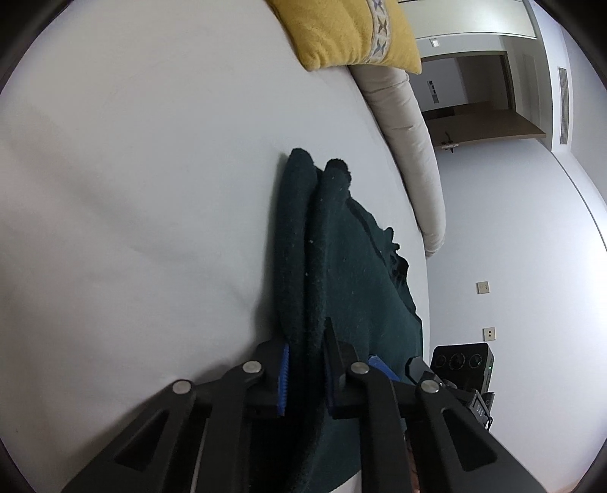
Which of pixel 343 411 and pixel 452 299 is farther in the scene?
pixel 452 299

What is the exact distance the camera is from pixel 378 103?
1.643ft

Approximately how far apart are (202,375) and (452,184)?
2.238 meters

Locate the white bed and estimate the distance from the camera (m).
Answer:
(133, 190), 0.060 m

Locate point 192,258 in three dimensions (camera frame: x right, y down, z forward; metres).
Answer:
(-0.041, -0.001, 0.080)

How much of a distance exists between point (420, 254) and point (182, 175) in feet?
2.713

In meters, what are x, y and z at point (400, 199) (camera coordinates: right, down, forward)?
(0.255, -0.164, 0.561)

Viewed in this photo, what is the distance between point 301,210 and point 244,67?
0.115m

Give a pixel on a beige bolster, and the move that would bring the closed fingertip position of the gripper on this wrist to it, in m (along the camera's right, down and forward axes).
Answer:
[410, 152], offset (0.321, -0.365, 0.461)

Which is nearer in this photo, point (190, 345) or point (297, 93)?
point (190, 345)

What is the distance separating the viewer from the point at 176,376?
0.064 metres

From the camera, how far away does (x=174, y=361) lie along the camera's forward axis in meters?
0.066

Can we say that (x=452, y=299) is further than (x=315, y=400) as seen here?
Yes

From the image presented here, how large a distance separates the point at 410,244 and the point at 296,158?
53.0cm

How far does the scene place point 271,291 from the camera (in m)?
0.114

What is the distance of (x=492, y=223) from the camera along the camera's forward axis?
1.330m

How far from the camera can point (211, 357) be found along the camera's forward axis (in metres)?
0.079

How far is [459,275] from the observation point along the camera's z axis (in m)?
1.355

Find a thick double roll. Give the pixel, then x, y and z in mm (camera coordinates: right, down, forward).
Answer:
(304, 243), at (0, -10, 128)

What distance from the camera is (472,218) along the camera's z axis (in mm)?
1457
